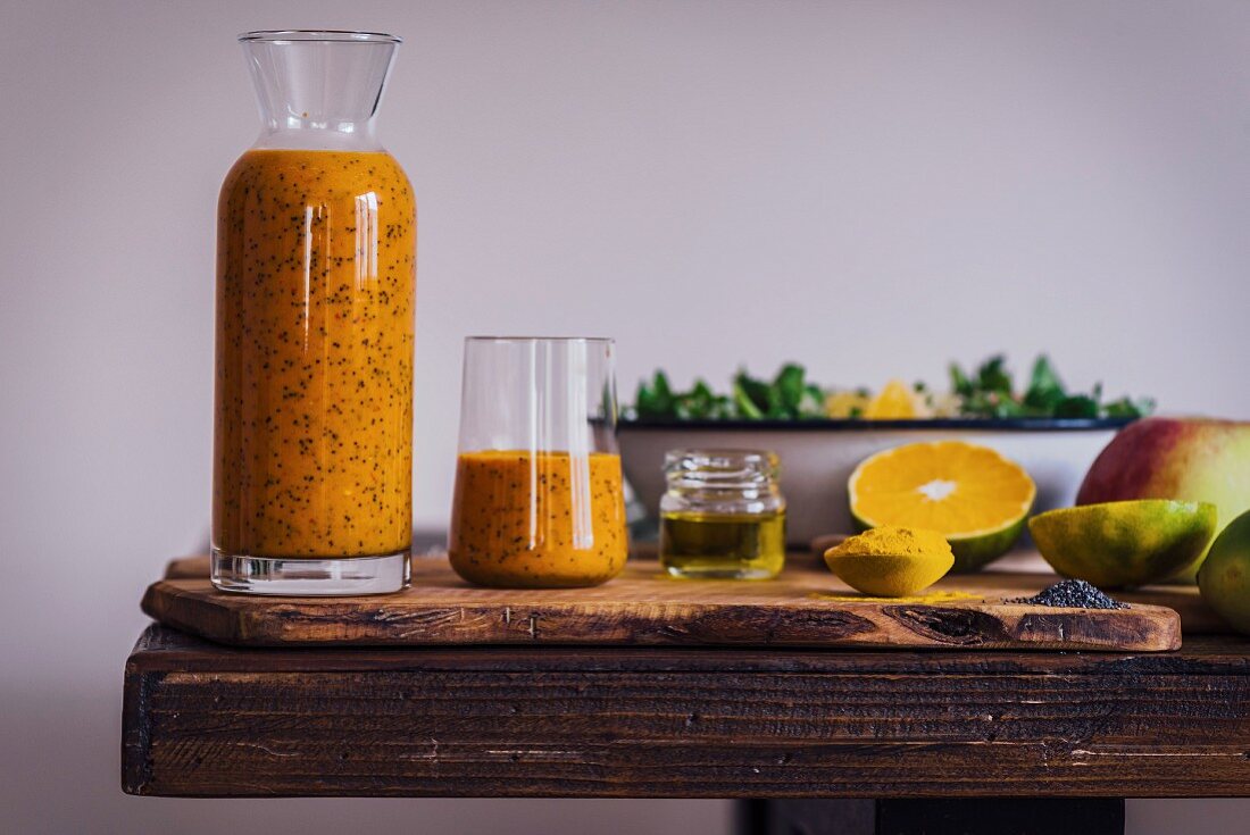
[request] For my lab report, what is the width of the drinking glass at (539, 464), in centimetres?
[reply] around 7.4 cm
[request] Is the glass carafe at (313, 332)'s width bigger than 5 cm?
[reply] yes
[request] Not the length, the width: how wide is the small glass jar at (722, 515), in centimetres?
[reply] around 6.2 cm
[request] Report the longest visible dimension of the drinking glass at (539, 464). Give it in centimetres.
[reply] around 11.3 cm
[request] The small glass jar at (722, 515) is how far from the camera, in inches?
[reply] around 41.5 in
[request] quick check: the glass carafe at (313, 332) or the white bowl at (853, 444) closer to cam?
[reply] the glass carafe
